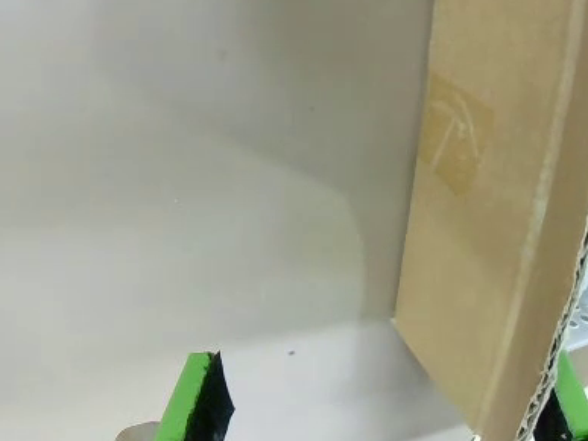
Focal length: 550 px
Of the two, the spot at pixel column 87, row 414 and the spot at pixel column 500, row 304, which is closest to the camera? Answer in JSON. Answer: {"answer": "spot at pixel column 500, row 304"}
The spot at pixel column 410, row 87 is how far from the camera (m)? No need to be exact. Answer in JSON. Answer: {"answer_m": 0.27}
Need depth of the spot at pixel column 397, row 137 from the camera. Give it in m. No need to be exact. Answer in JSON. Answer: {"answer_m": 0.28}
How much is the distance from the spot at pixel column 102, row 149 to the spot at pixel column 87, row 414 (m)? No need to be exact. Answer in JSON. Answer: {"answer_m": 0.17}
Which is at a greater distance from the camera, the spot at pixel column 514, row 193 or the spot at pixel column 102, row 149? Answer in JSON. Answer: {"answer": "spot at pixel column 102, row 149"}
